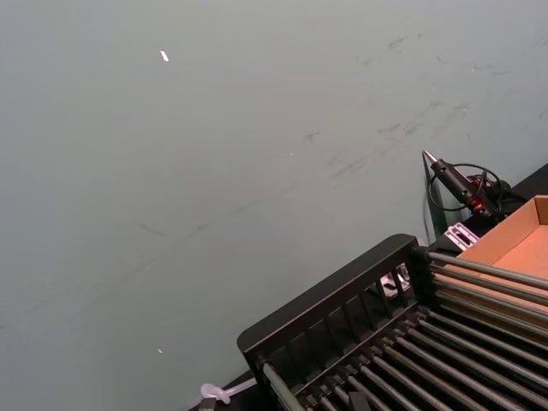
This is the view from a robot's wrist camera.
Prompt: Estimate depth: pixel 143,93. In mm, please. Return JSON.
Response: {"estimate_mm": 351}

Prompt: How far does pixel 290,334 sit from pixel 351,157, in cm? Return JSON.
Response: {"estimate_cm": 24.6}

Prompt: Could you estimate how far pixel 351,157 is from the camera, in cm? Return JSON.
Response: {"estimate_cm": 46.3}

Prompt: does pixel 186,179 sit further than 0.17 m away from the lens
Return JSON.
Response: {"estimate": true}

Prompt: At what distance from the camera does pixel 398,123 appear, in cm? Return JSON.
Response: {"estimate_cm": 48.6}

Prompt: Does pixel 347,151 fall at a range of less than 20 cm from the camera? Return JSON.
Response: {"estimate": false}

